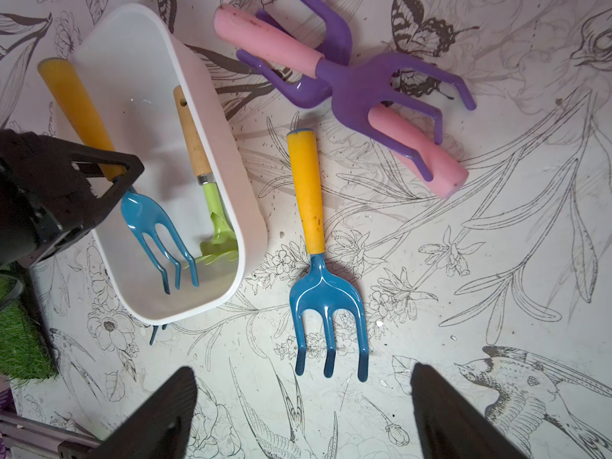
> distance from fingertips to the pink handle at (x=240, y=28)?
Approximately 24.2 centimeters.
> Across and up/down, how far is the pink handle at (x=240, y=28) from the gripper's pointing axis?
Left: 5.3 centimeters and up: 12.9 centimeters.
